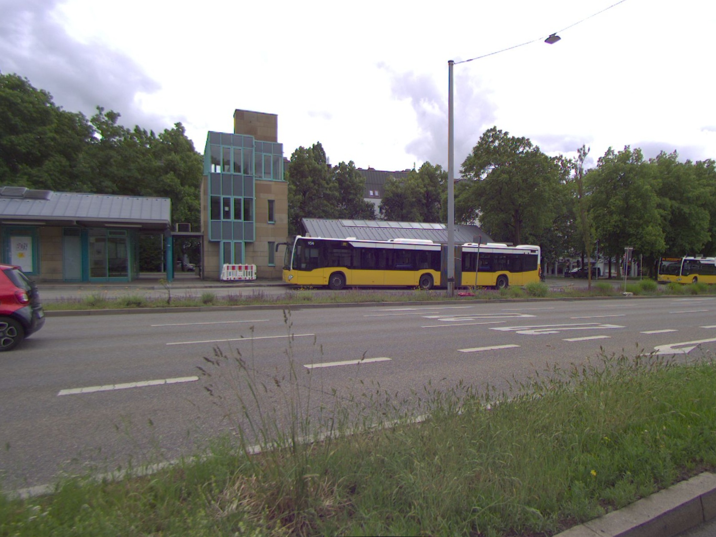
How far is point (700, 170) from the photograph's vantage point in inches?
2129

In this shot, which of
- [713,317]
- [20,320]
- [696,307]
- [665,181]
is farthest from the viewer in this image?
[665,181]

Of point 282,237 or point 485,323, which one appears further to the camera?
point 282,237

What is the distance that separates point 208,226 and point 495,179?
2247 centimetres

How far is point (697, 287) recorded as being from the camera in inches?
1169

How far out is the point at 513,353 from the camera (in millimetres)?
7514

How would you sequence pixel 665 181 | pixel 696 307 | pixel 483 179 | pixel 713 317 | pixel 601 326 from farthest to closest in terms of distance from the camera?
1. pixel 665 181
2. pixel 483 179
3. pixel 696 307
4. pixel 713 317
5. pixel 601 326

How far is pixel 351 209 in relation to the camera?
60.8 meters

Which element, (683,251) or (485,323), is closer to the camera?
(485,323)

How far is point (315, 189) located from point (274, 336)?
161 feet

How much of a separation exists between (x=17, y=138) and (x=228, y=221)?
2260 centimetres

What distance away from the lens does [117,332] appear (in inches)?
387

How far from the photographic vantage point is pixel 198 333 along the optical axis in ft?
32.8

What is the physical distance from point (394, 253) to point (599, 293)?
12.8 meters

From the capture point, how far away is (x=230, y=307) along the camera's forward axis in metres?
15.3

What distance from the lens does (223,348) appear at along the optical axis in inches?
310

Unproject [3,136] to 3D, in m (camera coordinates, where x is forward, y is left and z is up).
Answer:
(37.07, 28.04, 10.06)

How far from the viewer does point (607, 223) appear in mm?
49184

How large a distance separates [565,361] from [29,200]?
1090 inches

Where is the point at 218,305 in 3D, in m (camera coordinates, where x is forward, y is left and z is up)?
(15.23, 4.70, -1.21)

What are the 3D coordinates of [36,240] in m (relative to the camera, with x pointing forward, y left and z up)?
(23.61, 16.33, 1.35)

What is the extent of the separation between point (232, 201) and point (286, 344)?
24.8 meters
